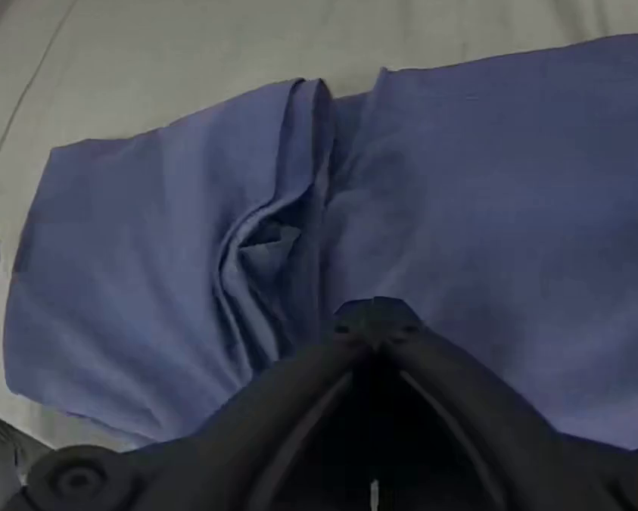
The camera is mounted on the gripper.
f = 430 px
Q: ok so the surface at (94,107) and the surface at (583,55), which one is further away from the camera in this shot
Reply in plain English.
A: the surface at (94,107)
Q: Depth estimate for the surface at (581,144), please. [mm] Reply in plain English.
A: Approximately 134 millimetres.
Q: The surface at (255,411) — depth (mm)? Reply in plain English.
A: 76 millimetres.
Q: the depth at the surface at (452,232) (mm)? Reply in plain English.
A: Estimated at 150 millimetres.
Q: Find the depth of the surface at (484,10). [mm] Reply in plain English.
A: It's roughly 190 millimetres from the lens.
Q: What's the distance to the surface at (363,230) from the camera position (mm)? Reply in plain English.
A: Depth: 166 millimetres.
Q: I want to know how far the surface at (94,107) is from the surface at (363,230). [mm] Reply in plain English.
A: It's about 278 millimetres.
